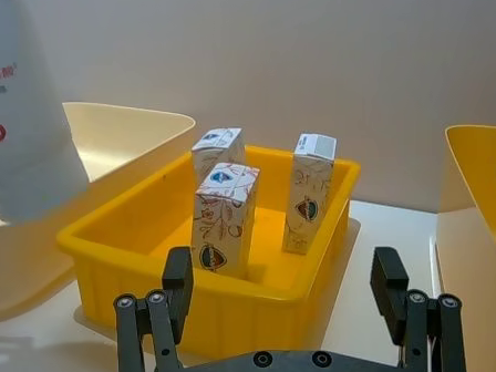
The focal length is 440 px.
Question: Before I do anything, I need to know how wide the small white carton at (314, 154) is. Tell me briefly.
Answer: Edge to edge, the small white carton at (314, 154) spans 3.3 centimeters.

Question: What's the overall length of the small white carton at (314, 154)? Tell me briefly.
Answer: The longest visible dimension of the small white carton at (314, 154) is 10.9 centimeters.

